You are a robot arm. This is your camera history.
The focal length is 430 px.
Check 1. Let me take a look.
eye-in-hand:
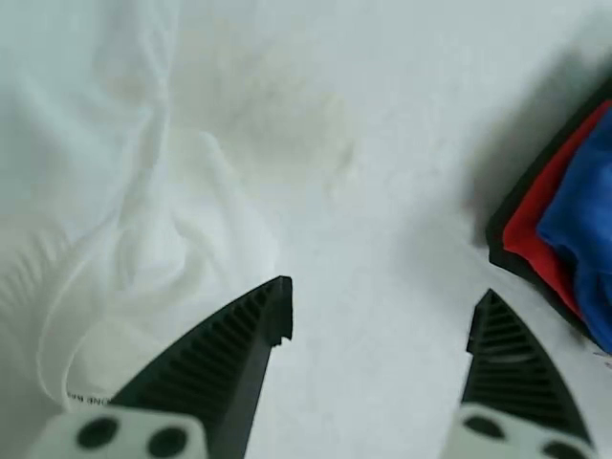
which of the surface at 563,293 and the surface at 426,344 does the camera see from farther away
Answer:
The surface at 426,344
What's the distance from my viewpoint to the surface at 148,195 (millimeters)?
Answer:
201 mm
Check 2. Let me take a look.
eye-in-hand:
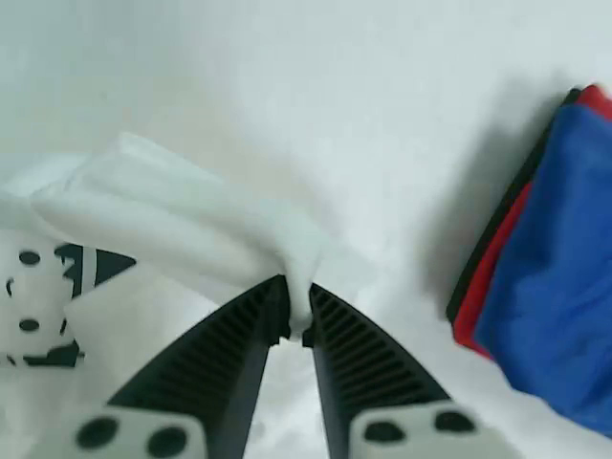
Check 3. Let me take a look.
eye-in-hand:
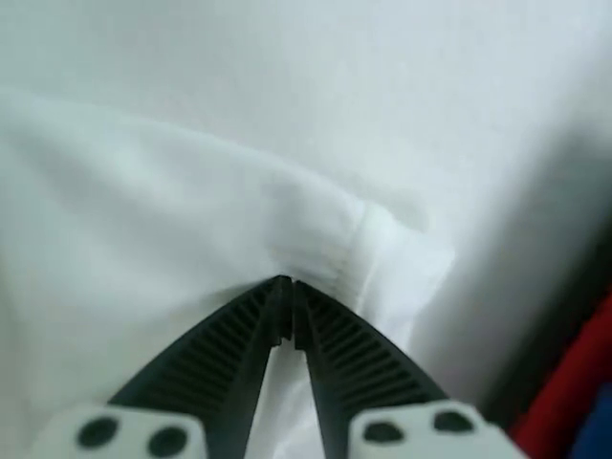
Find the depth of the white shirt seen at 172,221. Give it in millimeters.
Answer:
114 mm
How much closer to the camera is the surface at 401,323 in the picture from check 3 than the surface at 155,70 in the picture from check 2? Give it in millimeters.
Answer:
110 mm
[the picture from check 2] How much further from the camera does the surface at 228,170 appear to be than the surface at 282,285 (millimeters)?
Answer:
102 mm
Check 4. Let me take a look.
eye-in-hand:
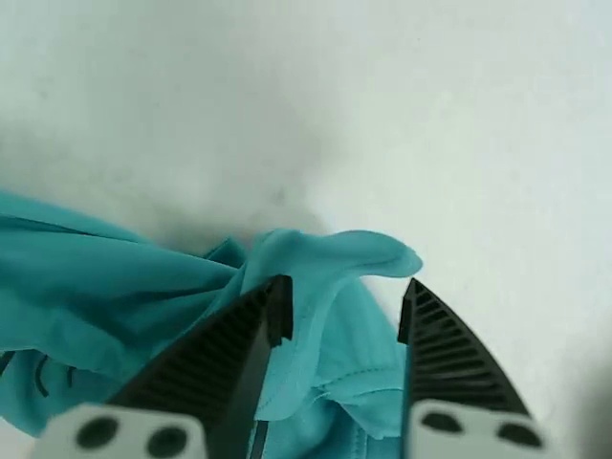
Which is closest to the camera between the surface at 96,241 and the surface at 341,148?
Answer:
The surface at 96,241
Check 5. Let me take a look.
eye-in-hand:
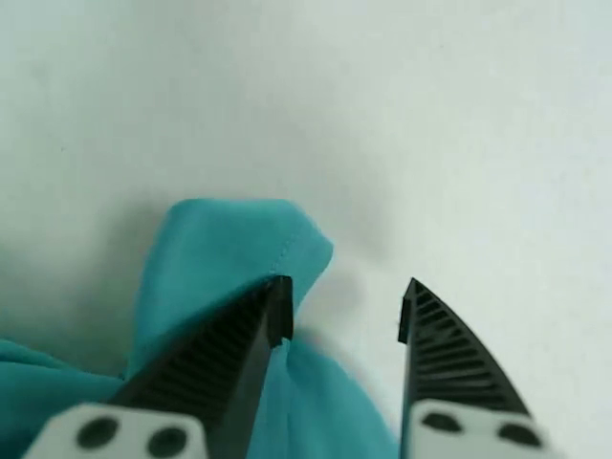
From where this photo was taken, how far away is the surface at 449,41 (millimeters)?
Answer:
137 mm
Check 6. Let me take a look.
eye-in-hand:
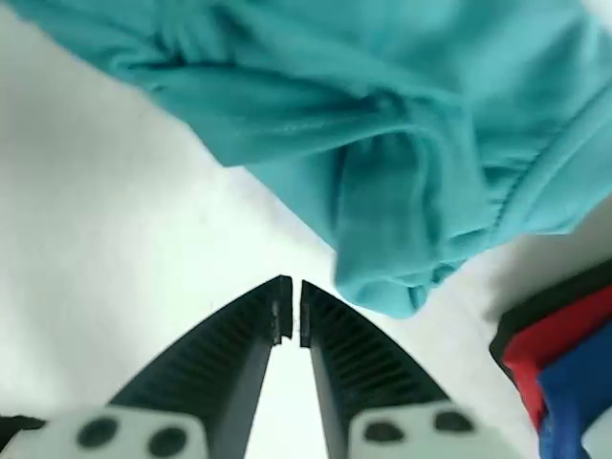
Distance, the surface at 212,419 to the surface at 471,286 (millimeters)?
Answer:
147 mm
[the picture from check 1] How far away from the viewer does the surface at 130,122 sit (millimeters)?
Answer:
199 mm
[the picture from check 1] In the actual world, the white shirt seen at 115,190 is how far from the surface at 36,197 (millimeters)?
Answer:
33 mm
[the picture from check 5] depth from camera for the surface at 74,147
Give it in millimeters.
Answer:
140 mm
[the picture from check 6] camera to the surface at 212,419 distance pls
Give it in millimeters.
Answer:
79 mm
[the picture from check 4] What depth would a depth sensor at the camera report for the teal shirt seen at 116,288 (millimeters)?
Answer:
166 mm
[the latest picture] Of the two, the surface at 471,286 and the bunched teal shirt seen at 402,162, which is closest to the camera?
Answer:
The bunched teal shirt seen at 402,162
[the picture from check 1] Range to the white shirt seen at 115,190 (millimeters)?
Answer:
199 mm
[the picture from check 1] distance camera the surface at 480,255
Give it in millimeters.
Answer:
223 mm
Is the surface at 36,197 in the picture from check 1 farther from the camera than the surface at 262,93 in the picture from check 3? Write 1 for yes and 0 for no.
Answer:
1
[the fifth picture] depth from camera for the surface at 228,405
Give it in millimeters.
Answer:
84 mm
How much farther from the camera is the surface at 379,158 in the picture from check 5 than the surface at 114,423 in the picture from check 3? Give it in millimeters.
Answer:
66 mm
